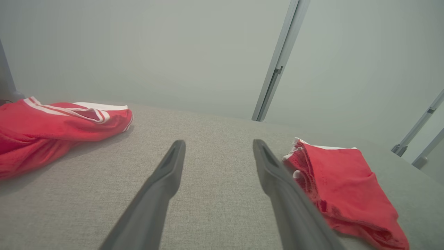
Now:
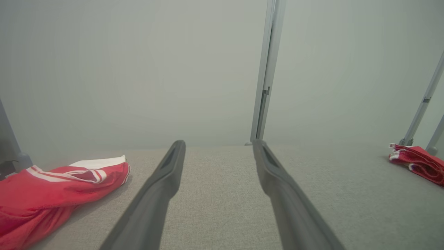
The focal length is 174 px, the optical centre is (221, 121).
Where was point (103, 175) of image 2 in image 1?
[106, 116]
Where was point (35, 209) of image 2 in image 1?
[32, 136]
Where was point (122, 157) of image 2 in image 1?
[125, 106]
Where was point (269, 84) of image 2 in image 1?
[282, 64]
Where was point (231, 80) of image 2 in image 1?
[245, 52]
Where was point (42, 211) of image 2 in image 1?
[40, 139]
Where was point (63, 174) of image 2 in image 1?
[64, 109]
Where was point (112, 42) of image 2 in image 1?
out of view
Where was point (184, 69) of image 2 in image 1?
[197, 31]
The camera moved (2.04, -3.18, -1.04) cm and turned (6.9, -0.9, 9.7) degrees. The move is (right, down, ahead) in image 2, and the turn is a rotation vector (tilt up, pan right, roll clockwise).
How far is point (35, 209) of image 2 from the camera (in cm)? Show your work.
Match in image 1: (32, 136)
Lens distortion: too large to triangulate
Depth by eye ≈ 19.9 cm
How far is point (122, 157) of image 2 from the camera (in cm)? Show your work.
Match in image 1: (125, 106)
Lens distortion: small
Without the rotation = (125, 106) rotated by (-6.9, 0.9, -9.7) degrees = (129, 143)
Disparity in y = 143 - 157 = -14 px
Pixels from centre = 143 - 121 = 22 px
Depth = (focal length · move down - pixels from centre · move ahead) / disparity = (174 · (-3.18) - 22 · (-1.04)) / (-14) = (-553.32 - (-22.88)) / (-14) = -530.44 / (-14) = 37.9 cm
